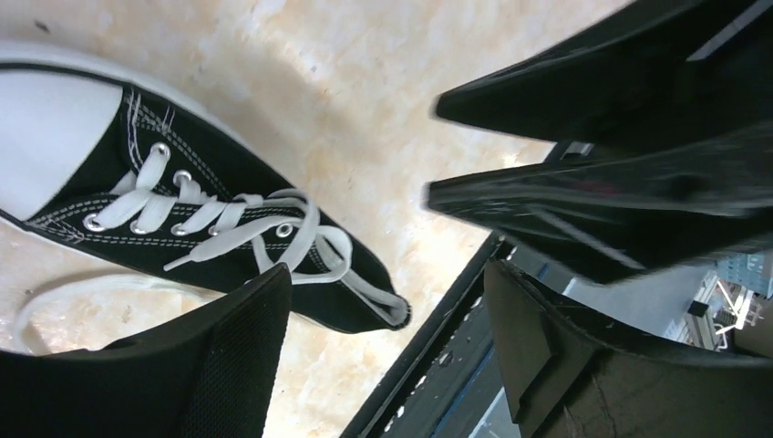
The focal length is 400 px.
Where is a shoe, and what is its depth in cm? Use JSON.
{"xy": [138, 184], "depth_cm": 17.7}
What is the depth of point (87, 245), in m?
0.179
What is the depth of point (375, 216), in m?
0.305
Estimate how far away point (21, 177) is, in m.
0.156
